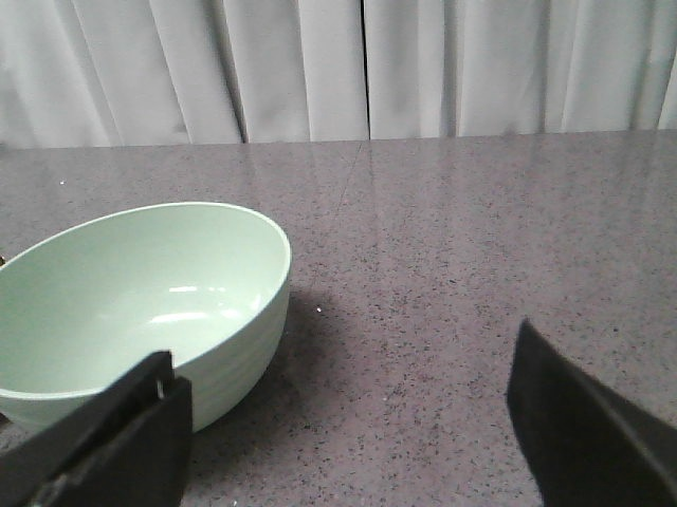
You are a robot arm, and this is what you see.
From the viewpoint of this photo, pixel (54, 369) is 34.9 centimeters away.
Looking through the camera, the bowl seen at (138, 300) is about 41.0 centimeters away.
The depth of pixel (167, 17) is 72.0 centimeters.
Measured in 3D, the distance from the bowl seen at (138, 300) to pixel (516, 156) is 48.8 centimeters.
Pixel (238, 474) has a depth from the camera of 30.6 centimeters.
